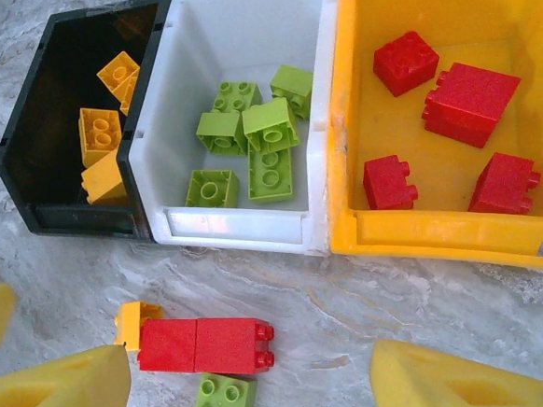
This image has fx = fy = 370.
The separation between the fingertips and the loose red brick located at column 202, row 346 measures 0.137 meters.
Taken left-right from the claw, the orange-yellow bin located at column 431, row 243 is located 0.098 meters to the right.
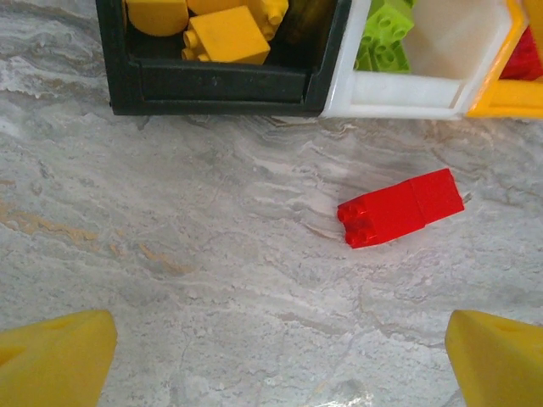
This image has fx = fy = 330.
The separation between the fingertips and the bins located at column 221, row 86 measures 0.135 meters.
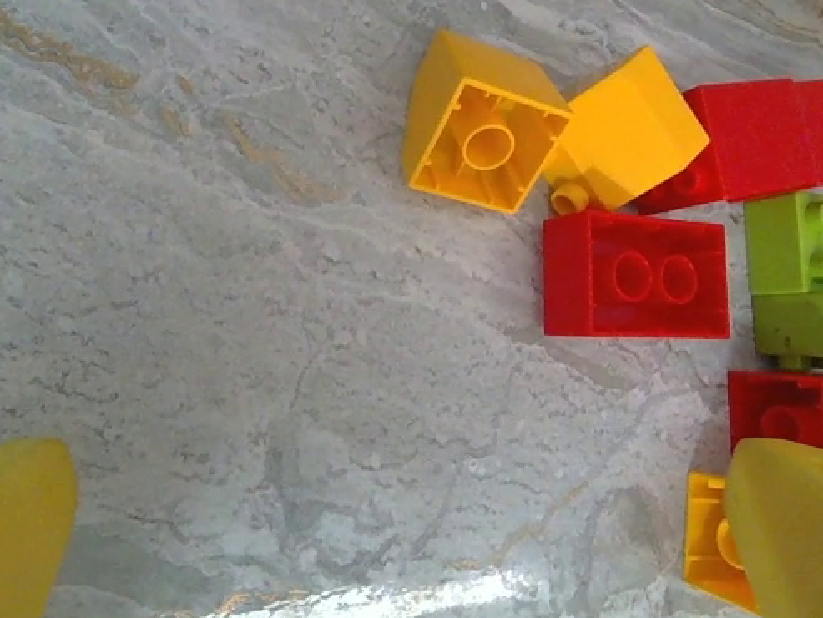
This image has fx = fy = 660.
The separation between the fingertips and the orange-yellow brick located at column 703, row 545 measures 0.143 meters.
